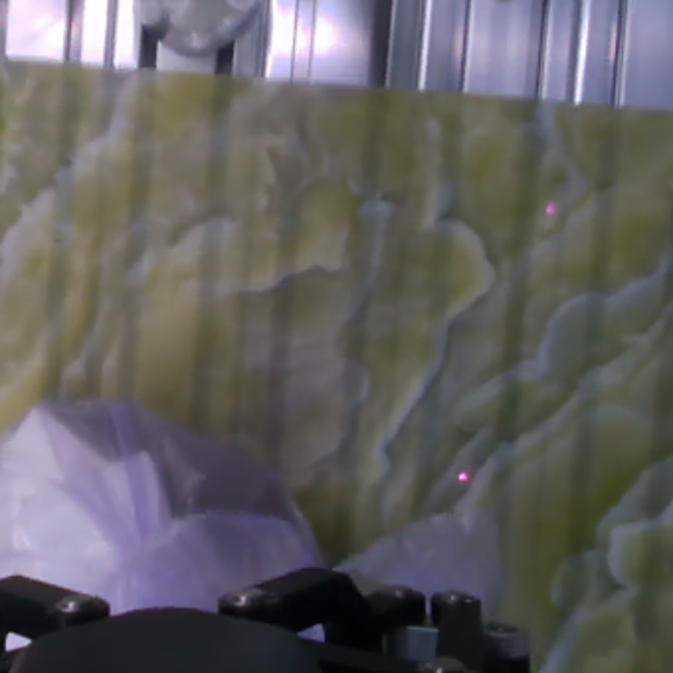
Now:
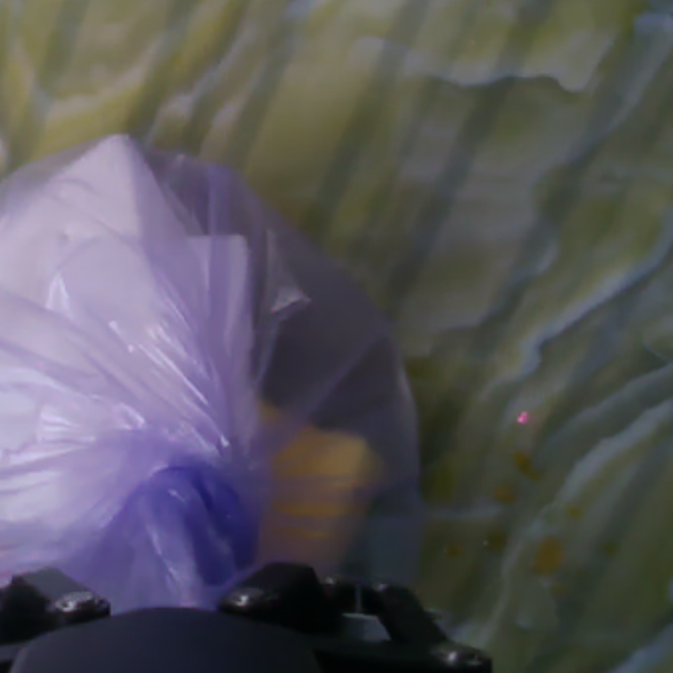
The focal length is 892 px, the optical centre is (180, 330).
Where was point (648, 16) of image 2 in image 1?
[364, 206]
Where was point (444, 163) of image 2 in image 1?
[270, 346]
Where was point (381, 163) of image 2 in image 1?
[227, 361]
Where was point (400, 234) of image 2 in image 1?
[259, 404]
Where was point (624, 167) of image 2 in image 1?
[390, 309]
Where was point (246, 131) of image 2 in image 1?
[126, 370]
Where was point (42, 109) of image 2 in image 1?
out of view
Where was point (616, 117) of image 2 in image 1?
[371, 279]
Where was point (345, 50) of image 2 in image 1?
[174, 295]
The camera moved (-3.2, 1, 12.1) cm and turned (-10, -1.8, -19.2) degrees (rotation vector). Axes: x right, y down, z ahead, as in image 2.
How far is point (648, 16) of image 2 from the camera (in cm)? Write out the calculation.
Match in image 1: (364, 206)
Lens distortion: small
Without the rotation = (364, 206) rotated by (10, 1.8, 19.2) degrees = (458, 120)
Disparity in x = 458 - 648 = -190 px
Pixels from centre = 458 - 180 = 278 px
Depth = (focal length × move right - pixels from centre × move ahead) / disparity = (892 × (-3.2) - 278 × 12.1) / (-190) = (-2854.4 - 3363.8) / (-190) = -6218.2 / (-190) = 32.7 cm
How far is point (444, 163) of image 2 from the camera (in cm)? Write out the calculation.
Match in image 1: (270, 346)
Lens distortion: small
Without the rotation = (270, 346) rotated by (10, 1.8, 19.2) degrees = (315, 226)
Disparity in x = 315 - 444 = -129 px
Pixels from centre = 315 - 180 = 135 px
Depth = (focal length × move right - pixels from centre × move ahead) / disparity = (892 × (-3.2) - 135 × 12.1) / (-129) = (-2854.4 - 1633.5) / (-129) = -4487.9 / (-129) = 34.8 cm
